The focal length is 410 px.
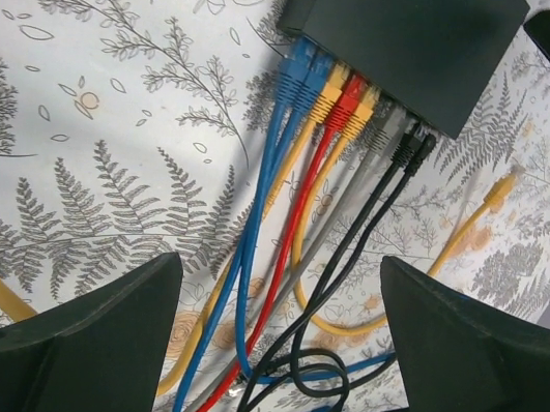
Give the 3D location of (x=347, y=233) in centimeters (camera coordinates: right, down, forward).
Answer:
(5.2, 2.0, 28.8)

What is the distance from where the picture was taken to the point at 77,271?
21.4 centimetres

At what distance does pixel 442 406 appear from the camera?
0.296ft

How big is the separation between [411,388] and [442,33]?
211mm

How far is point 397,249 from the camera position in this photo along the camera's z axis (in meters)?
0.356

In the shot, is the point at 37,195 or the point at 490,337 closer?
the point at 490,337

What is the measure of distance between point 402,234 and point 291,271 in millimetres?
116

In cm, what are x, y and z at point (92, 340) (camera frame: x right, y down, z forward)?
(-3.7, 2.7, 8.2)

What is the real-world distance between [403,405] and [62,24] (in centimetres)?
53.9

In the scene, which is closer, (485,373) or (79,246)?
(485,373)

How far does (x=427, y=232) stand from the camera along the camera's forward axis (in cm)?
36.8

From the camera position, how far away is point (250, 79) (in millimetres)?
219

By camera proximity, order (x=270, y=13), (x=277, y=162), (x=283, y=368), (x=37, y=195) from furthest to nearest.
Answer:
1. (x=283, y=368)
2. (x=277, y=162)
3. (x=270, y=13)
4. (x=37, y=195)

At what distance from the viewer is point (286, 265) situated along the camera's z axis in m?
0.291

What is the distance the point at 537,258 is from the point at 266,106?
0.485 metres

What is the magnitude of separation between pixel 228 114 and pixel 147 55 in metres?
0.051

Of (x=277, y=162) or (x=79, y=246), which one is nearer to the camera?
(x=79, y=246)

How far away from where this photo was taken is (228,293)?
25.2cm

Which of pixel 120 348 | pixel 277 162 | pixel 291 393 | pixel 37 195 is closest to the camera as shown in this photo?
pixel 120 348

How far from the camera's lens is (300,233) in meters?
0.277

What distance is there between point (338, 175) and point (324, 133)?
4.2cm

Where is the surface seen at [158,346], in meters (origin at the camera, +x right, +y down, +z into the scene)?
(-0.036, 0.044, 0.125)

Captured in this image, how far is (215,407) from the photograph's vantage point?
31.8cm
